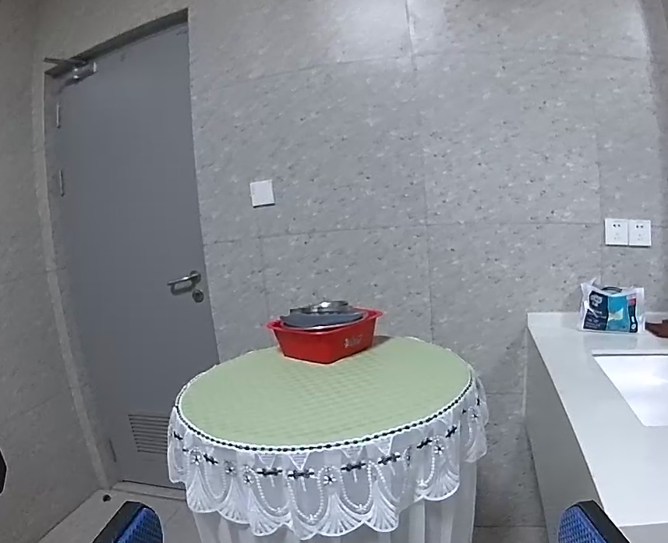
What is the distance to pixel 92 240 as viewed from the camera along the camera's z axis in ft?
7.937

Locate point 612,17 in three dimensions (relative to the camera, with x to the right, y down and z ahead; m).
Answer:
(1.057, -1.075, 1.541)

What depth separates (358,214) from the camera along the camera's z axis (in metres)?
1.958

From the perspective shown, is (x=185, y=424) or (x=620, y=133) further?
(x=620, y=133)

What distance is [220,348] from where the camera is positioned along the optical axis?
2.255 metres

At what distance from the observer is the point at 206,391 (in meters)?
1.068

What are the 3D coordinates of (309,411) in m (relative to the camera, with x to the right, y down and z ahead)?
(-0.049, 0.267, 0.918)

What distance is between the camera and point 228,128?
81.49 inches

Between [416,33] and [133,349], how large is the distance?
6.700ft

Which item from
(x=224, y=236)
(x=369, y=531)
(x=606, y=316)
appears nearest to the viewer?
(x=369, y=531)

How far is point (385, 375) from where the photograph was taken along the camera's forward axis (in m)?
1.056

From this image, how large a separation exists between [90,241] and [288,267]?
1.182m

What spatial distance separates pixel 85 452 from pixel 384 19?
2.756m

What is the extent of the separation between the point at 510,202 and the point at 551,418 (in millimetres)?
911

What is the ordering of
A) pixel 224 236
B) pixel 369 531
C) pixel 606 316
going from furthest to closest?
1. pixel 224 236
2. pixel 606 316
3. pixel 369 531

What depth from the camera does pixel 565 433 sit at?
37.36 inches

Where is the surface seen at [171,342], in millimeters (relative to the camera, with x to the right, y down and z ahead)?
(-821, 332, 2367)

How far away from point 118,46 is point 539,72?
202.4 cm

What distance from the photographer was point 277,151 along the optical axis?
2.023m

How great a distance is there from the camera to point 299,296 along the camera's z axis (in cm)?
208.0

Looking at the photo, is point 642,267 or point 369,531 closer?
point 369,531

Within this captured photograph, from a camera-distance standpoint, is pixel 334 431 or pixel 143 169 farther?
pixel 143 169

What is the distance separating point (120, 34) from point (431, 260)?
191.8cm
